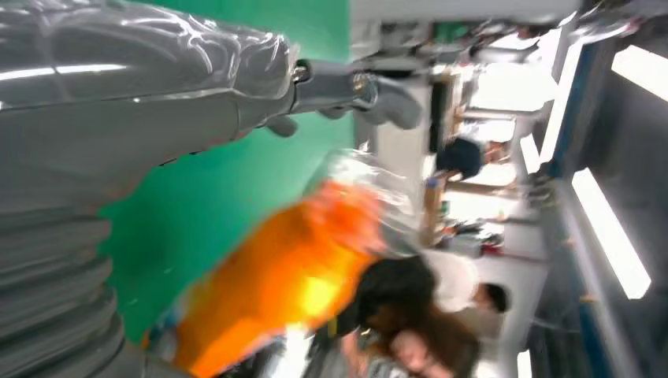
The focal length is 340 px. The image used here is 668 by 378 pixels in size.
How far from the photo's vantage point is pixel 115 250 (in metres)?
0.301

